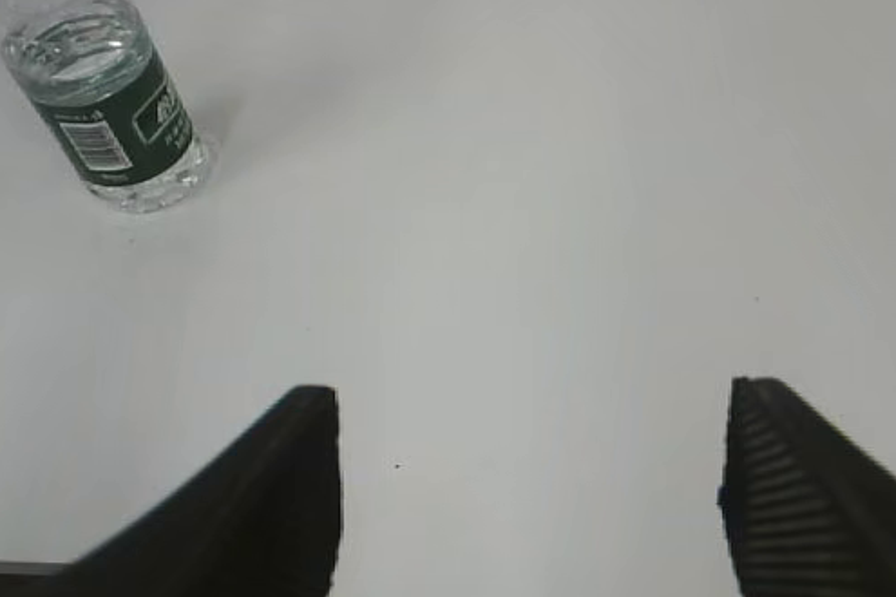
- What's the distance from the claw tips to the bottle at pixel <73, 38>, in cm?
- 34 cm
